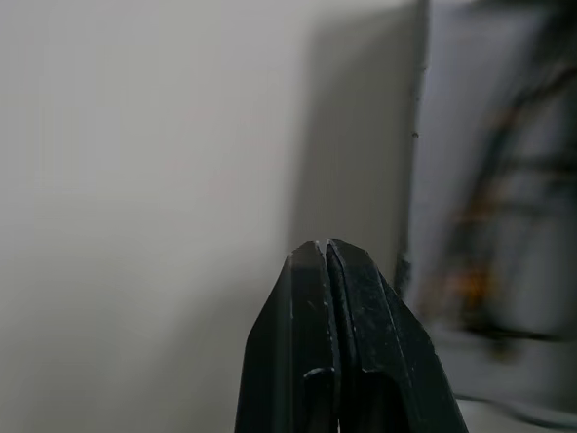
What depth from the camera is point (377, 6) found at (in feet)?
0.471

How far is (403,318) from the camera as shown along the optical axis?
66 millimetres

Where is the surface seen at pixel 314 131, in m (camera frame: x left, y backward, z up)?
(-0.009, -0.136, 0.030)

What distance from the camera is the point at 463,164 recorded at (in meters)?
0.122

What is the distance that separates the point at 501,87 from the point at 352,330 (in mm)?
107

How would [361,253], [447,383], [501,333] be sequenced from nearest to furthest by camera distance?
[447,383] → [361,253] → [501,333]

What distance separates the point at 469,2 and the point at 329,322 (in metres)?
0.133

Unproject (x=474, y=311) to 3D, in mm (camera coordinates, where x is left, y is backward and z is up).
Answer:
(-55, -113, -28)

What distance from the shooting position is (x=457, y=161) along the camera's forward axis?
122 mm

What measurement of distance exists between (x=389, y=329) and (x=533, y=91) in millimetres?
108

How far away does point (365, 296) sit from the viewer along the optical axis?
69 mm

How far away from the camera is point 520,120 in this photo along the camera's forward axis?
0.125 meters

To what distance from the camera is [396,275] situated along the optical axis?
0.116 metres

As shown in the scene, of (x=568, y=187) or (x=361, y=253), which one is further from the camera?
(x=568, y=187)

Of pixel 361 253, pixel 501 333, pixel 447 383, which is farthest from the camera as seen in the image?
pixel 501 333

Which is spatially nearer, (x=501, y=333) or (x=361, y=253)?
(x=361, y=253)

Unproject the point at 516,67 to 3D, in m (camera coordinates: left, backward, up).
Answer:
(-0.076, -0.128, 0.050)

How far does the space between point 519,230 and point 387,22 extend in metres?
0.087

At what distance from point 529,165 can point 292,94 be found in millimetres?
83

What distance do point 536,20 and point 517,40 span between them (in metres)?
0.010

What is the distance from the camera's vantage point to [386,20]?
14.1 centimetres

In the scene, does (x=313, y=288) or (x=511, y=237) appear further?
(x=511, y=237)

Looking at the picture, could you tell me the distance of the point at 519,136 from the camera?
12.4 centimetres
